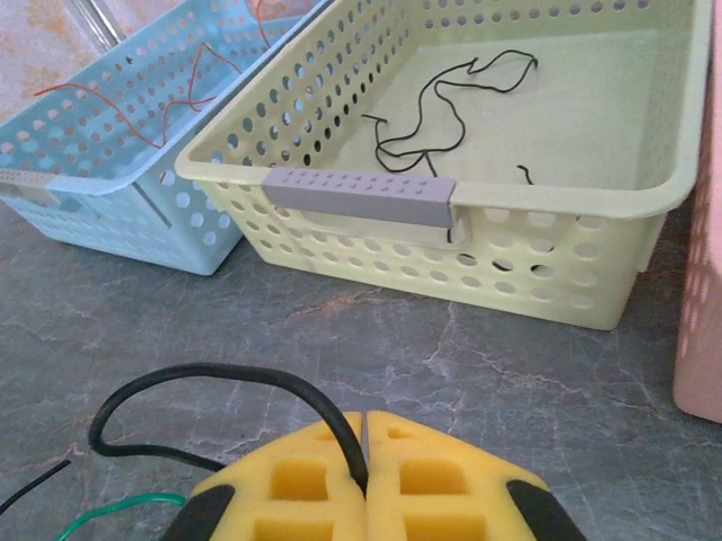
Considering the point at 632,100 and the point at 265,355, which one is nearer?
the point at 265,355

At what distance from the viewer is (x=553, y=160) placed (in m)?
0.256

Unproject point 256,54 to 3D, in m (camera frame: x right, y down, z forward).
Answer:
(-0.115, -0.225, 0.464)

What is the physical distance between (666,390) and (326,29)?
0.932 feet

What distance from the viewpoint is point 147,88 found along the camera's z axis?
0.415m

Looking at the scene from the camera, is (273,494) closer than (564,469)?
Yes

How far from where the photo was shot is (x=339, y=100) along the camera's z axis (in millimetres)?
318

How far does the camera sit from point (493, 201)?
13.5 centimetres

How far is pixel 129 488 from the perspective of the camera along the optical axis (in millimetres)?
198

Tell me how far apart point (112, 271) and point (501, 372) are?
0.272 m

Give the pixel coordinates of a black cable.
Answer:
(203,373)

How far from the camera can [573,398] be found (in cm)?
17.1

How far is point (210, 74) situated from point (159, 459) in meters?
0.404

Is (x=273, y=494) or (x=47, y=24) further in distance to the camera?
(x=47, y=24)

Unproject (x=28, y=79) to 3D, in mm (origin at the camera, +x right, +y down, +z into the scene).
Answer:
(-444, -247, 576)

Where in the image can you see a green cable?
[112,506]

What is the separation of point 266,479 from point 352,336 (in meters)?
0.151

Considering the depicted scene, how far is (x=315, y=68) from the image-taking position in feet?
0.959

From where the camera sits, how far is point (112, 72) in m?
0.386
